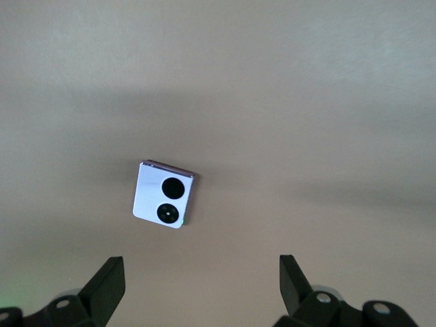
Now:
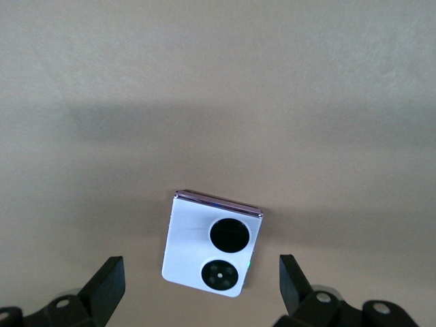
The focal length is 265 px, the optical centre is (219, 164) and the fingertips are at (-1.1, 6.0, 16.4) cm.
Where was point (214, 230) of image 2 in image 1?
[164, 184]
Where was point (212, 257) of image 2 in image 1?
[163, 202]
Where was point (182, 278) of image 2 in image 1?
[145, 215]
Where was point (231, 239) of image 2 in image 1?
[174, 190]
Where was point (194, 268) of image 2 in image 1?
[152, 208]
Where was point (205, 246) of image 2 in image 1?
[159, 195]
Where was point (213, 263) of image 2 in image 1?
[164, 206]
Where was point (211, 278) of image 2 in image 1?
[163, 215]
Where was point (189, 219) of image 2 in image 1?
[149, 178]
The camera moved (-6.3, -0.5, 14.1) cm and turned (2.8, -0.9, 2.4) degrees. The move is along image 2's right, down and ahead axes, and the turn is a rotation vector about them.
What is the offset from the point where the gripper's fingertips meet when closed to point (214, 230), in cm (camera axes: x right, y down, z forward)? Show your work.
In image 1: (164, 184)
Lens distortion: small
With the camera's turn undone = (164, 184) rotated by (-2.8, 0.9, -2.4) degrees = (169, 199)
Shift in x = 169 - 214 = -45 px
Pixels from centre = 169 - 219 = -50 px
Depth = (focal length * move right - pixels from centre * move ahead) / shift = (265 * (-6.3) - (-50) * 14.1) / (-45) = (-1669.5 - (-705)) / (-45) = -964.5 / (-45) = 21.4 cm
Right of the camera = (x - centre x) * depth / focal length = (214 - 219) * 21.4 / 265 = -0.4 cm
Down from the camera = (y - centre y) * depth / focal length = (230 - 164) * 21.4 / 265 = 5.3 cm
From the fingertips = (right, down, depth) - fingertips = (-0.4, 5.3, 21.4) - (-1.1, 6.0, 16.4) = (0.7, -0.7, 5.0) cm
If I closed now, would that point be between the fingertips? no
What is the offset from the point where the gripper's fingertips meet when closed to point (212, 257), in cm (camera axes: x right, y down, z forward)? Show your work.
In image 1: (163, 202)
Lens distortion: small
With the camera's turn undone = (163, 202) rotated by (-2.8, 0.9, -2.4) degrees = (169, 217)
Shift in x = 169 - 212 = -43 px
Pixels from centre = 169 - 219 = -50 px
Depth = (focal length * move right - pixels from centre * move ahead) / shift = (265 * (-6.3) - (-50) * 14.1) / (-43) = (-1669.5 - (-705)) / (-43) = -964.5 / (-43) = 22.4 cm
Right of the camera = (x - centre x) * depth / focal length = (212 - 219) * 22.4 / 265 = -0.6 cm
Down from the camera = (y - centre y) * depth / focal length = (257 - 164) * 22.4 / 265 = 7.9 cm
From the fingertips = (right, down, depth) - fingertips = (-0.6, 7.9, 22.4) - (-1.1, 6.0, 16.4) = (0.5, 1.9, 6.0) cm
If I closed now, would that point be between the fingertips? no
